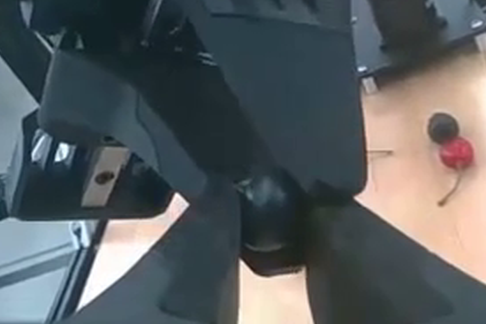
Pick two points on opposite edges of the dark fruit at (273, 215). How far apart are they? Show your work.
Actual size ≈ 2.1 cm
Edges: (271, 170), (277, 275)
Size in the image = √((277 − 271)² + (275 − 170)²) = 105 px
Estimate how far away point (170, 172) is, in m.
0.13
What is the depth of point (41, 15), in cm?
15.4
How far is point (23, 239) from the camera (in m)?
2.22
